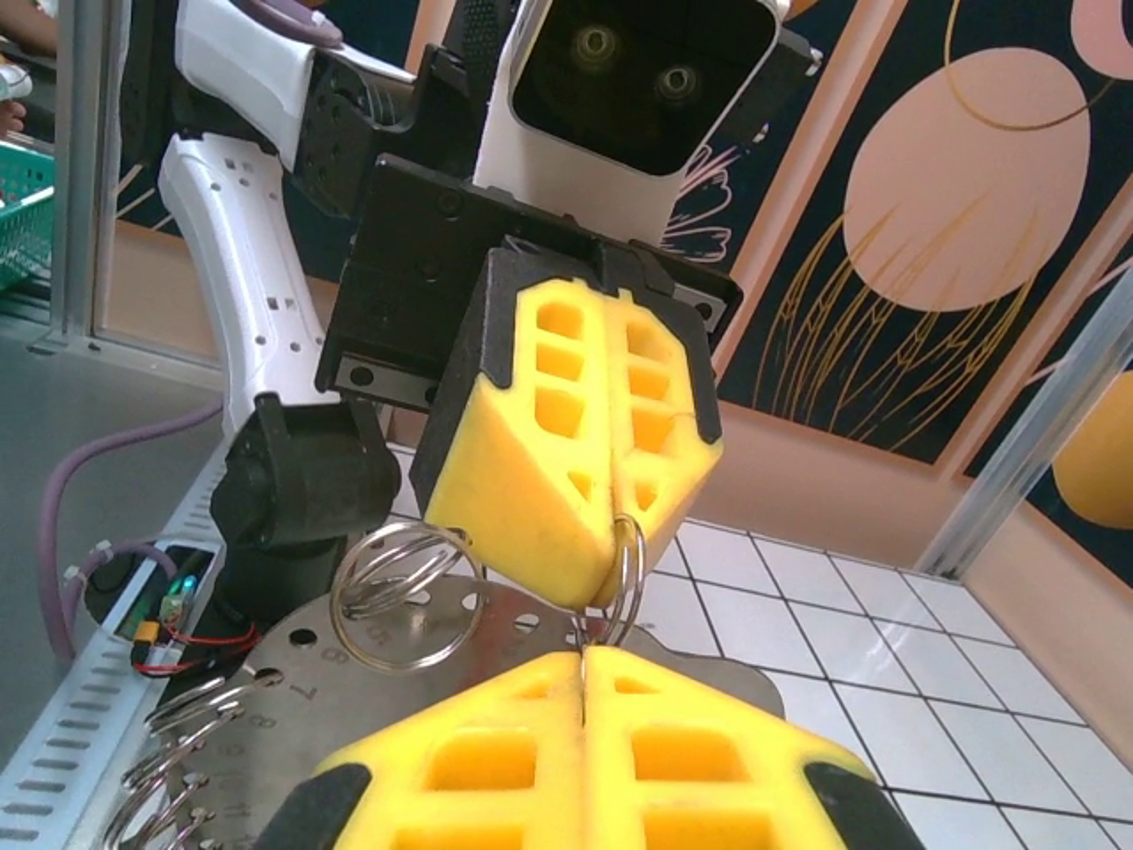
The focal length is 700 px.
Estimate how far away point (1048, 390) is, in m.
0.800
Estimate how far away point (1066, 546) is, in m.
0.776
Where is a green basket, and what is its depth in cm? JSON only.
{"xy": [32, 239], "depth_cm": 64.6}
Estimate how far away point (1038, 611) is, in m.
0.788
